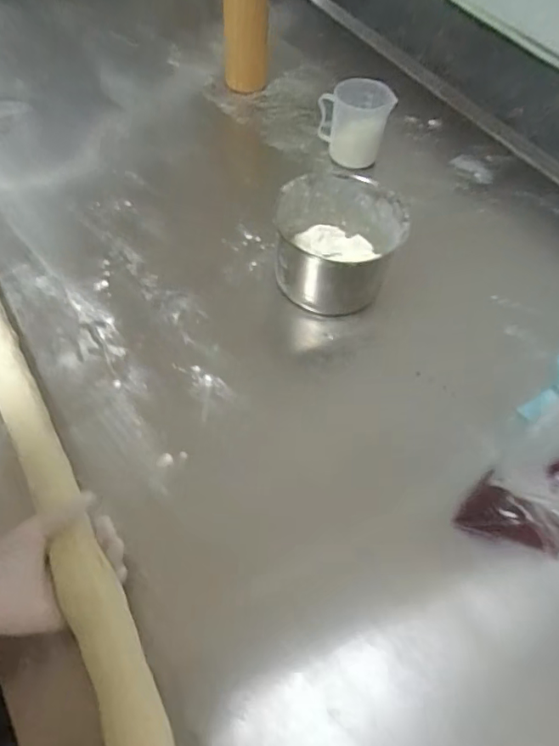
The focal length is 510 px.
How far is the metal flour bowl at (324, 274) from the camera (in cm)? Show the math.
Endpoints: (342, 172), (342, 316)
True size ≈ 19.7 cm
Size in pixels = 316 - 172 = 144 px
Distance = focal length × true size / size in pixels = 510 × 19.7 / 144 = 69.8 cm
